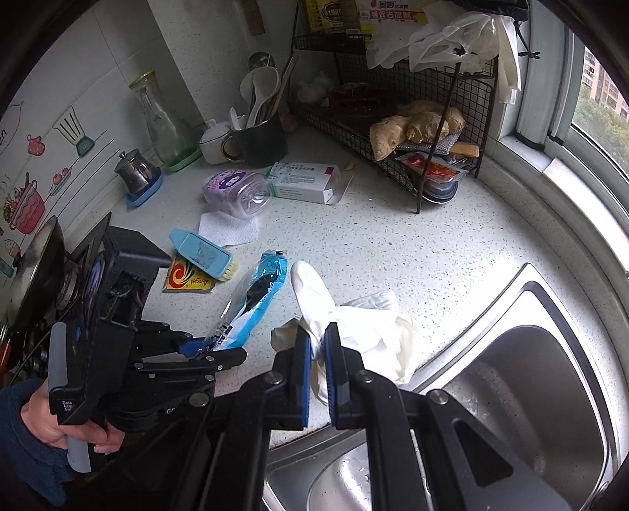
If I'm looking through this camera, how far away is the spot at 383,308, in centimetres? approximately 14.3 centimetres
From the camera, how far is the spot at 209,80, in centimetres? approximately 34.4 centimetres
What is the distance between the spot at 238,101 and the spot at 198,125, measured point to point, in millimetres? approximately 122 millimetres
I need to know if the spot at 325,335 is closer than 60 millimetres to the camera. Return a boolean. false
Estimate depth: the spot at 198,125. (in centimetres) approximately 45.2 centimetres
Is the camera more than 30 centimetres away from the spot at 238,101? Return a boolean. true
